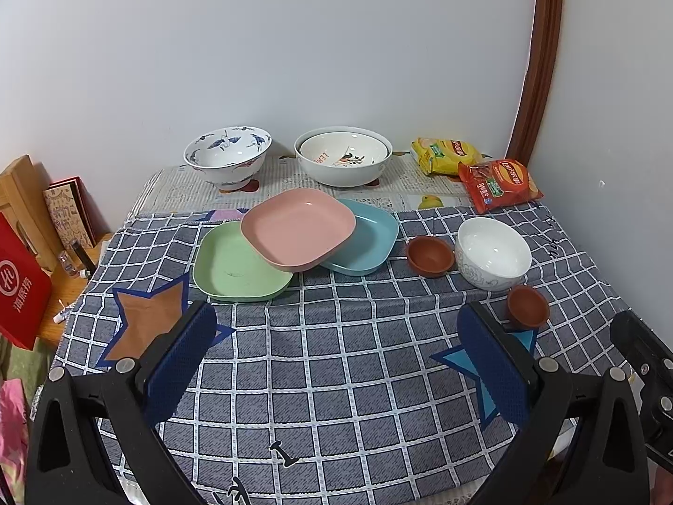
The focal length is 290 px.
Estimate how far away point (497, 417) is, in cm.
23.2
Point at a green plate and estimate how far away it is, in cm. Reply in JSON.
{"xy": [229, 271], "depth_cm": 39.1}
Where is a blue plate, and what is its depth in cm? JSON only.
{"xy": [366, 249], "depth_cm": 43.2}
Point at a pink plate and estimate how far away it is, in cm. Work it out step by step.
Location: (296, 228)
Edge pixels: (262, 256), (331, 196)
Apparent size = sqrt((331 - 262)^2 + (256 - 196)^2) = 91 px
True size: about 13.4 cm
Distance = focal length * true size / apparent size = 290 * 13.4 / 91 = 42.7 cm
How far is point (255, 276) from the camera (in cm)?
38.5
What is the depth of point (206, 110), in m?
0.566
